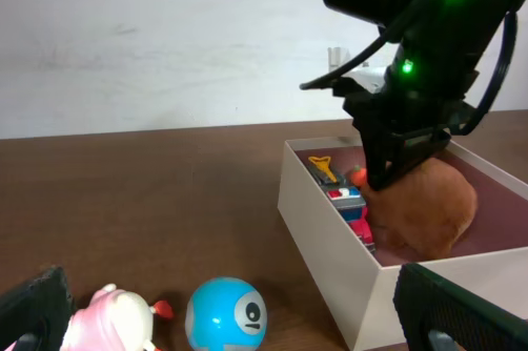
[request] When rendering a z-buffer whose values increase with distance from the camera, which has the smaller value, the blue ball or the brown plush?
[reply] the blue ball
[request] If someone looked at this image through the back of the sheet, on which side of the brown plush would they see the blue ball, right or left?
[reply] right
[request] If the robot finishes with the brown plush and moves on to the blue ball, is its sideways motion in the image to the right or left?
[reply] left
[request] If the brown plush and the blue ball were lined up directly in front of the lens without changing how far each is from it, which would stay fully visible, the brown plush or the blue ball?
[reply] the blue ball
